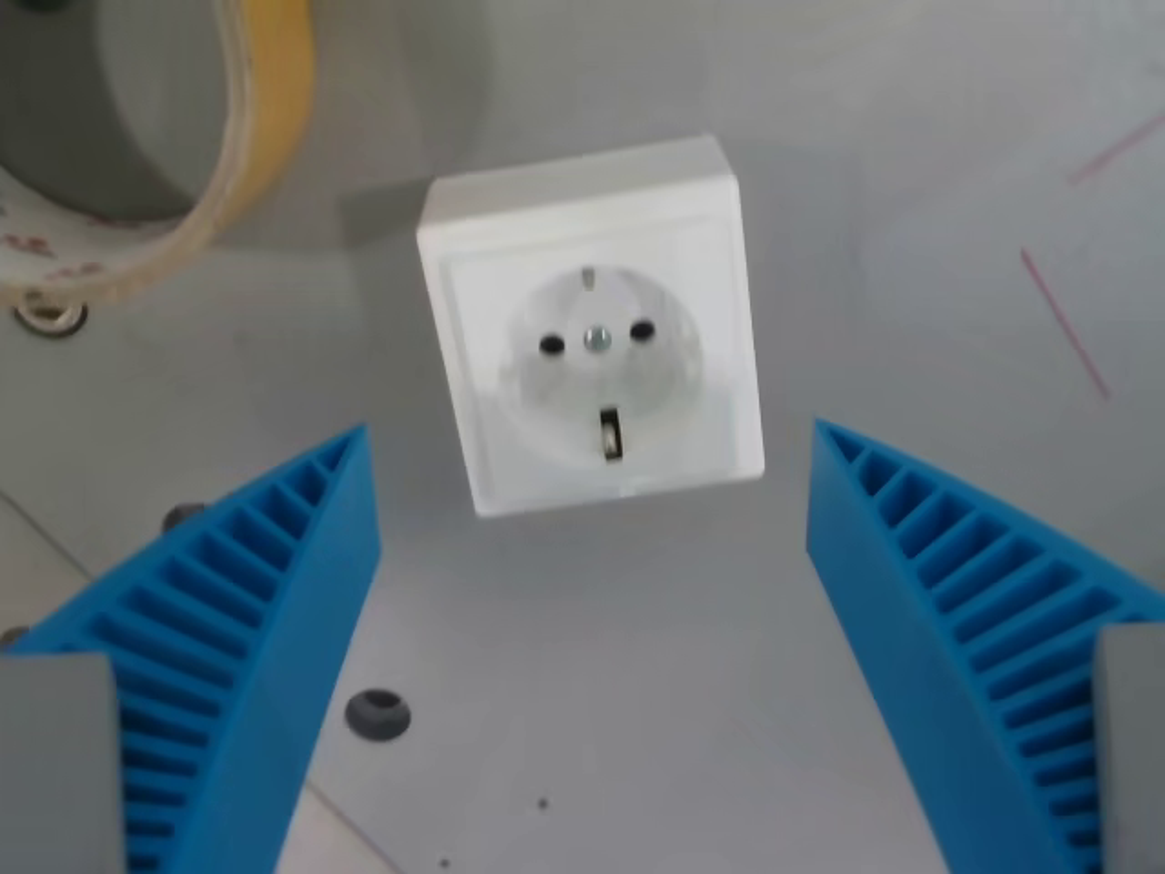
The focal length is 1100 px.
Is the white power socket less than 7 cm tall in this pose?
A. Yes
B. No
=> A
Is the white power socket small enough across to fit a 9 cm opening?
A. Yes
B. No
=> A
